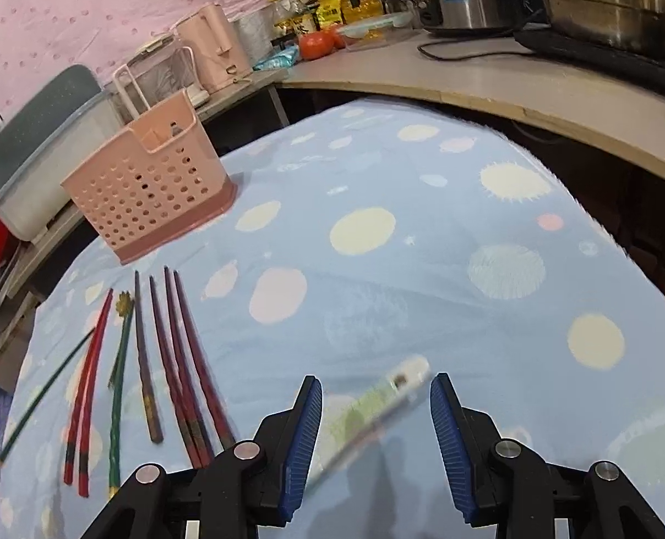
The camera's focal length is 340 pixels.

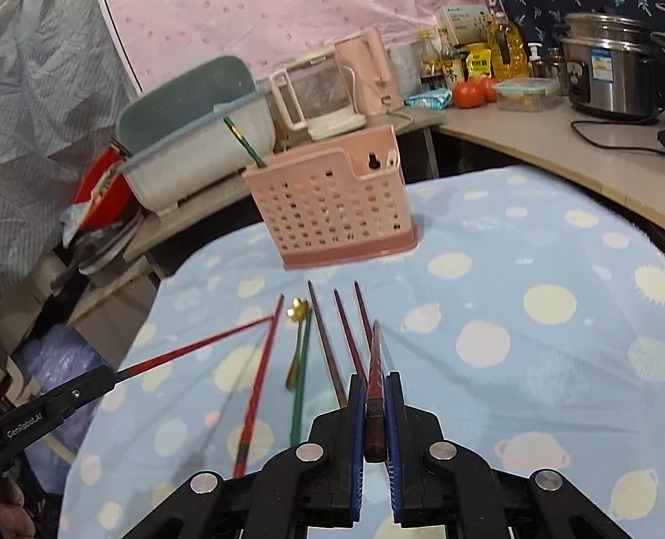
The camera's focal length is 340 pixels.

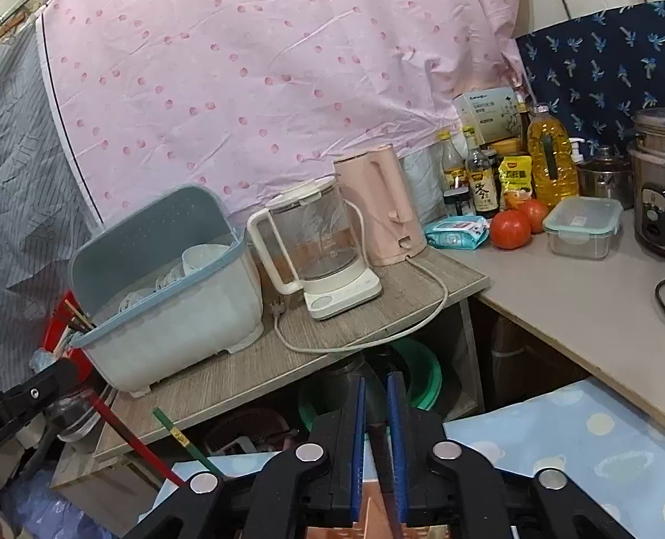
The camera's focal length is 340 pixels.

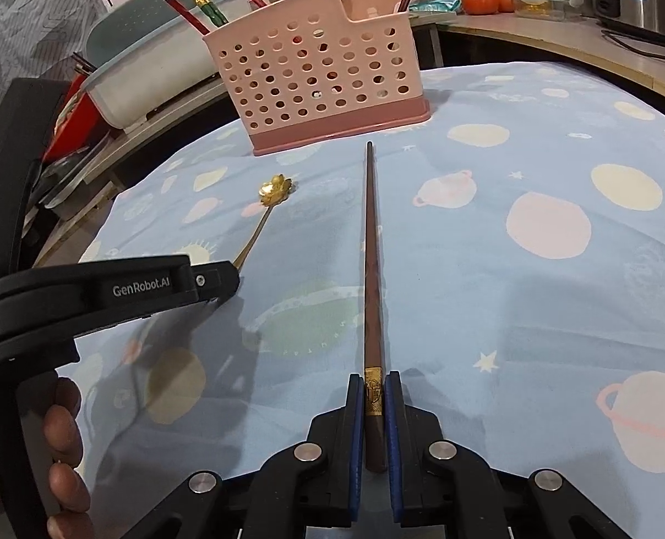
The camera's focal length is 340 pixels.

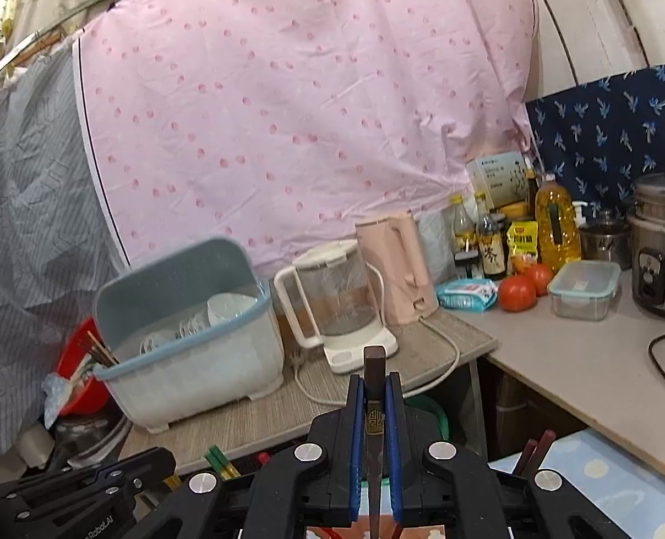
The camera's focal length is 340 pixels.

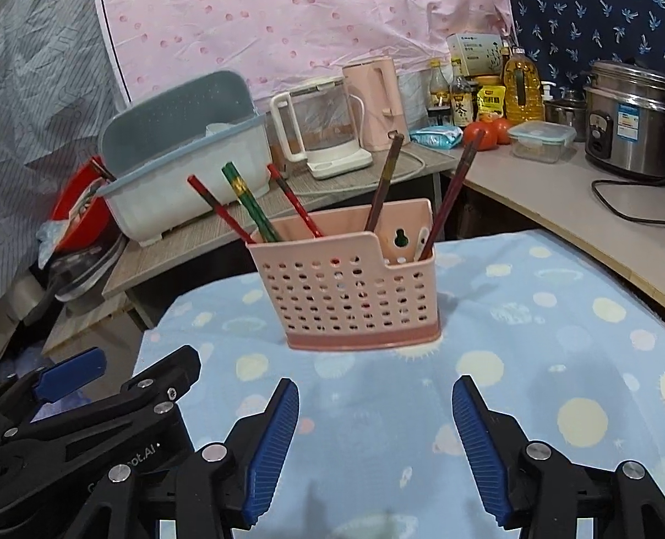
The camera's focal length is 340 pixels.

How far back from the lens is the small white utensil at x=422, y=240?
35.7cm

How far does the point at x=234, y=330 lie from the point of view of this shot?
46.8cm

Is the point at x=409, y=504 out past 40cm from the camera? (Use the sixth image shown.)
no

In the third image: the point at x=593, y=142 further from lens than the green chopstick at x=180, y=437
yes

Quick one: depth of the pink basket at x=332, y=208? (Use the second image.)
39.8cm

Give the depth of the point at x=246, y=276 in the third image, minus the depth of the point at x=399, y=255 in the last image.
22.2cm

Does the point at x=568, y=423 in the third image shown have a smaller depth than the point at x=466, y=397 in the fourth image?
no

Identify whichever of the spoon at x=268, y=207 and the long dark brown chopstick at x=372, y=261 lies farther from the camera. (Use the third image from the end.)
the spoon

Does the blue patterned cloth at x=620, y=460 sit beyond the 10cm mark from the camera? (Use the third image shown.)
yes

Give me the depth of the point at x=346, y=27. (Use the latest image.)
80.6cm

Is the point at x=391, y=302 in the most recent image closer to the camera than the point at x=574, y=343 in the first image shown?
no

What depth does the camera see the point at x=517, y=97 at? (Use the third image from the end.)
27.1cm

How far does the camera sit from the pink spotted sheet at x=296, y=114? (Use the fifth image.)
79.1cm

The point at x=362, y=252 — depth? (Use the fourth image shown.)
18.1cm

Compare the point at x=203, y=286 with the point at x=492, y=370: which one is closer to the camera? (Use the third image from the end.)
the point at x=492, y=370

